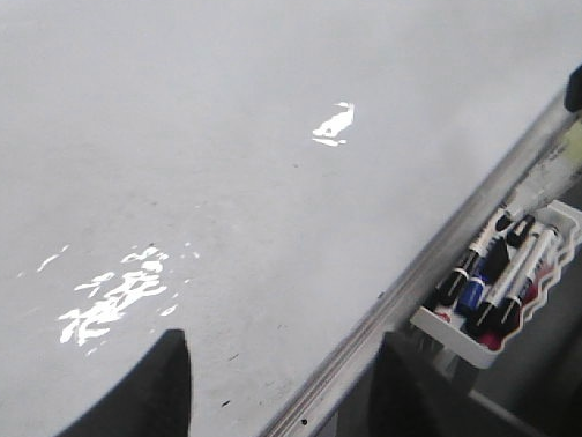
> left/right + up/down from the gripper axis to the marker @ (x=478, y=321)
right: 6.8 in and down: 7.6 in
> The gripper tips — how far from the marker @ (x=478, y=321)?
16.6 in
